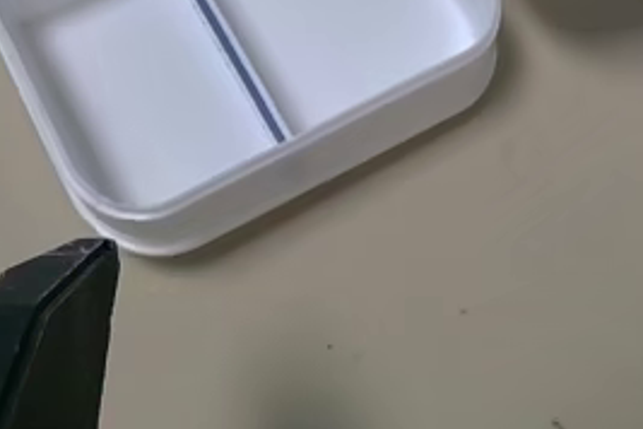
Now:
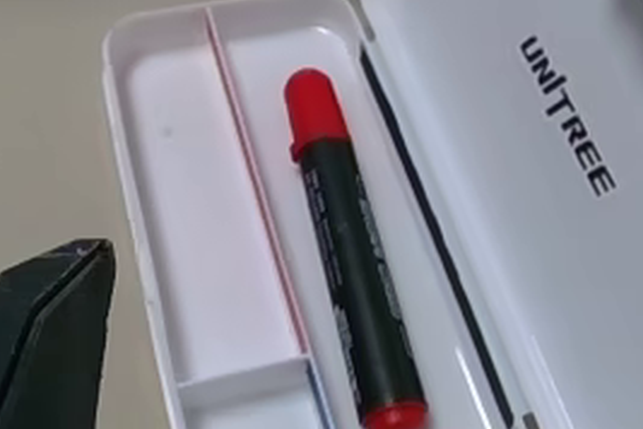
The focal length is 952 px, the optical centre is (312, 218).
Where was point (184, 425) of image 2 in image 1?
[8, 29]
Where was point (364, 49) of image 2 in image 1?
out of view
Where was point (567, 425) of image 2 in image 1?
out of view
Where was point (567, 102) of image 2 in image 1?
out of view
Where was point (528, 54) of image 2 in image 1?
out of view
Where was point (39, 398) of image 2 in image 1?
on the gripper
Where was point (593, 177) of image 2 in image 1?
out of view
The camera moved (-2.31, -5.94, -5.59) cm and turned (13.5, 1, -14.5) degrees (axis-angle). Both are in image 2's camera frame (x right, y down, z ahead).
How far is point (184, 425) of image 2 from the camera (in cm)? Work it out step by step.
In image 1: (8, 29)
Lens distortion: small
With the camera's turn undone = (8, 29) rotated by (-13.5, -1, 14.5) degrees = (26, 183)
Disparity in y = 183 - 425 = -242 px
Pixels from centre = 183 - 218 = -35 px
Depth = (focal length · move down - pixels from centre · move ahead) / disparity = (952 · (-5.94) - (-35) · (-5.59)) / (-242) = (-5654.88 - 195.65) / (-242) = -5850.53 / (-242) = 24.2 cm
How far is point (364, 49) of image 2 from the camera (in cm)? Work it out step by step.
In image 1: out of view, so can't triangulate
Depth by eye ≈ 30.7 cm
